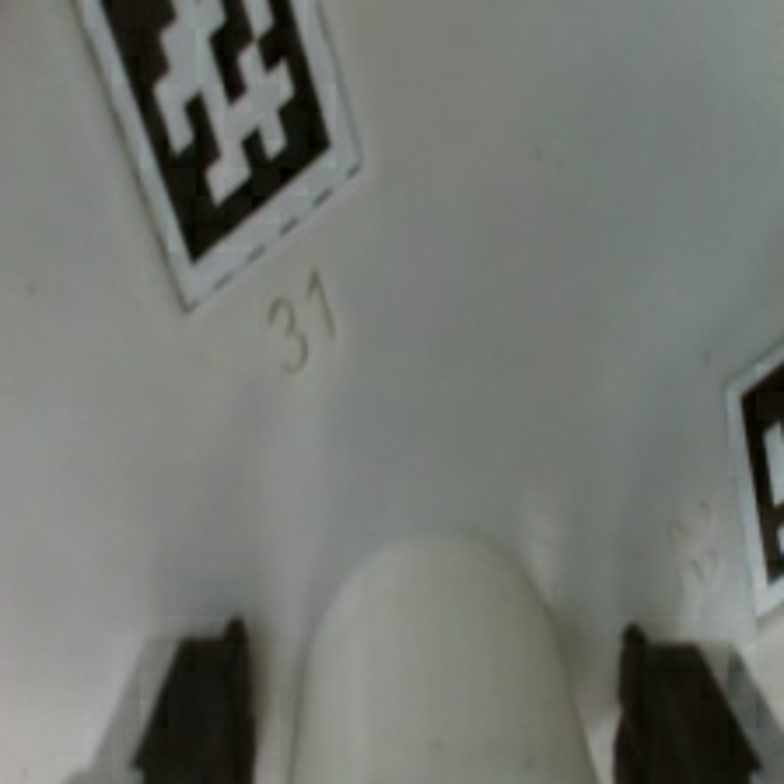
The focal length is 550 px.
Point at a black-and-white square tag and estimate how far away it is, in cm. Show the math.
Location: (232, 113)
Edges: (135, 154), (336, 82)
Apparent size = √((336 - 135)² + (154 - 82)²) = 214 px
True size ≈ 2.4 cm
Depth = focal length × true size / apparent size = 550 × 2.4 / 214 = 6.2 cm
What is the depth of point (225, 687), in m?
0.068
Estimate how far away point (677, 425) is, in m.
0.077
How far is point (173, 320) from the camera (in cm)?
7.0
